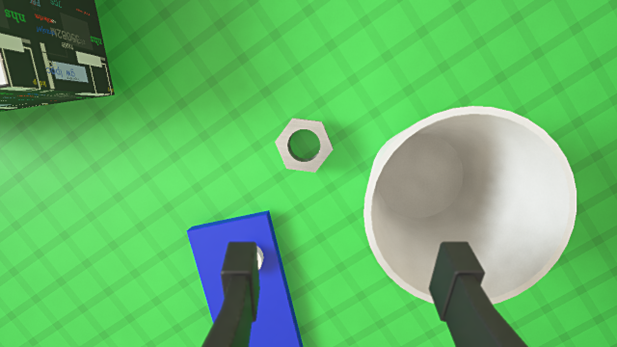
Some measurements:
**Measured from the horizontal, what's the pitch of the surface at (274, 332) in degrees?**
0

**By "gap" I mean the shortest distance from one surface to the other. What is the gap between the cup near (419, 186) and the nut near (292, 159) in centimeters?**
2.7

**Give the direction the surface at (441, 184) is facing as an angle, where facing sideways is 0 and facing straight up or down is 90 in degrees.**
90

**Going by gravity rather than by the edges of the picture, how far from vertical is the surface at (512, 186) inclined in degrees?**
9

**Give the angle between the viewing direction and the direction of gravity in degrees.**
10

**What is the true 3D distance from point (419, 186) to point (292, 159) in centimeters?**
8.7

